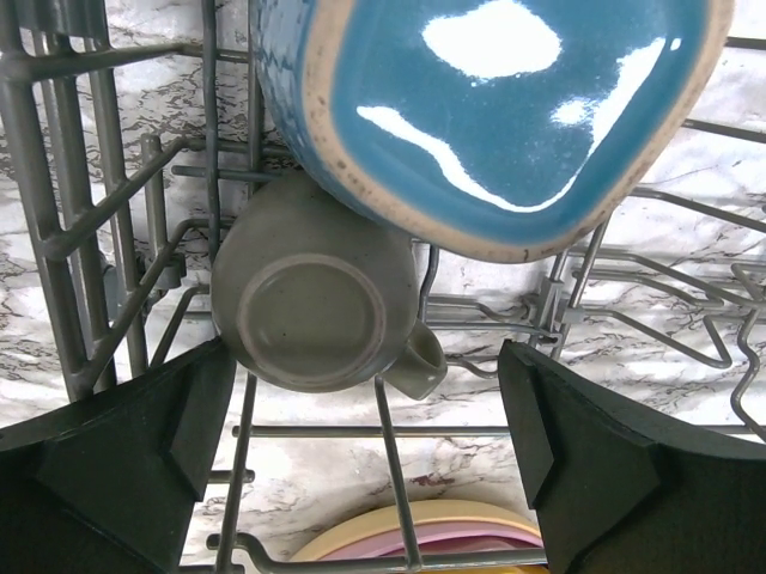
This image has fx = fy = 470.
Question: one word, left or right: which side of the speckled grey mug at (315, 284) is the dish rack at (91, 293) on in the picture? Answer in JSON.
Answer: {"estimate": "left"}

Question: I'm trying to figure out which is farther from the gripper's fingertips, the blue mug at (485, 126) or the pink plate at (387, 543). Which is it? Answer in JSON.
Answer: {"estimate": "pink plate"}

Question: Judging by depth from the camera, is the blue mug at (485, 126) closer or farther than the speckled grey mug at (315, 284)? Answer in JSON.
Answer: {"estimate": "closer"}

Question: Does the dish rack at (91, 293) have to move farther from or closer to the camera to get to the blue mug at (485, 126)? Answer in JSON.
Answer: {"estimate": "closer"}

